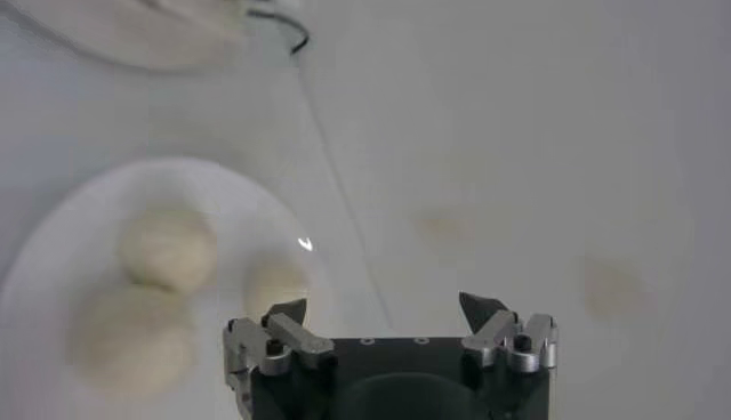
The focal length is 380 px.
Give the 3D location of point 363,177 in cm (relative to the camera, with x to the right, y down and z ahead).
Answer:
(-0.7, -6.3, 60.3)

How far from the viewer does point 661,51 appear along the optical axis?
1.376 ft

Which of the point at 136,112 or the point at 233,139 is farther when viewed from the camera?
the point at 233,139

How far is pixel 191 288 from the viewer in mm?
340

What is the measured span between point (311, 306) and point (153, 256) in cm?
19.5

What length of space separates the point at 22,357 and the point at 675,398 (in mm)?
624

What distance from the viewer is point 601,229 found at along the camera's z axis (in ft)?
1.507

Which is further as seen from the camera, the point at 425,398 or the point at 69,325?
the point at 69,325

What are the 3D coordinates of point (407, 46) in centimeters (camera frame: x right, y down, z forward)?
(5.8, -25.2, 55.4)

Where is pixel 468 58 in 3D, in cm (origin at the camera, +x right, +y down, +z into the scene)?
(13.9, -21.8, 51.7)

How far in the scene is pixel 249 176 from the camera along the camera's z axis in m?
0.462

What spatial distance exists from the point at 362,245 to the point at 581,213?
1.041 ft

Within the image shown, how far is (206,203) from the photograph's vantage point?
1.246 ft

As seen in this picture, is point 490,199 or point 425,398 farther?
point 490,199

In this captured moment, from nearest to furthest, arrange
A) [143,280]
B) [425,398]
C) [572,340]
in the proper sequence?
[425,398] < [143,280] < [572,340]

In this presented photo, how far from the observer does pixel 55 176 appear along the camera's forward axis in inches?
11.37

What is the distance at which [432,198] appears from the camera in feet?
1.819

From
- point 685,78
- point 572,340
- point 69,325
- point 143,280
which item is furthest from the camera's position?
point 572,340

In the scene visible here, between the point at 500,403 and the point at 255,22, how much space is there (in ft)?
2.101

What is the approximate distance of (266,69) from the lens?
575 millimetres

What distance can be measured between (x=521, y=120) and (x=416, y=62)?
174 mm

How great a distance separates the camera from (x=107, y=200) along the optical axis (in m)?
0.296

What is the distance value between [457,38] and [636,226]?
1.098 feet
